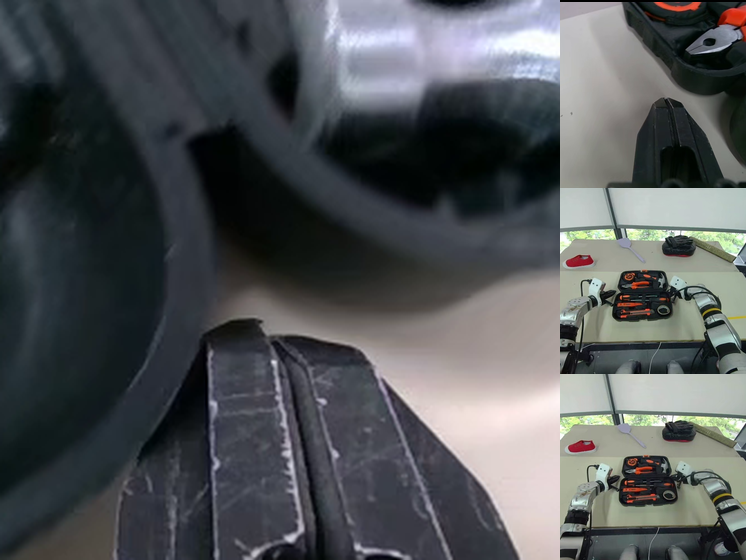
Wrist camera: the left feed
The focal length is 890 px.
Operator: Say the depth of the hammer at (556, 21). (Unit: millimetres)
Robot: ~120 millimetres
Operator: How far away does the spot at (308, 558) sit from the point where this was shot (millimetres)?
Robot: ~65 millimetres
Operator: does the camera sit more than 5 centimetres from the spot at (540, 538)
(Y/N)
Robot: Y
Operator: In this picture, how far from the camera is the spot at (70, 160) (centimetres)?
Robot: ~9.8 centimetres
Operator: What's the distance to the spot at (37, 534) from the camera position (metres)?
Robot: ~0.069 metres
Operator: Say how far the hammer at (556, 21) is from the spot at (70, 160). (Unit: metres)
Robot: ~0.066 metres
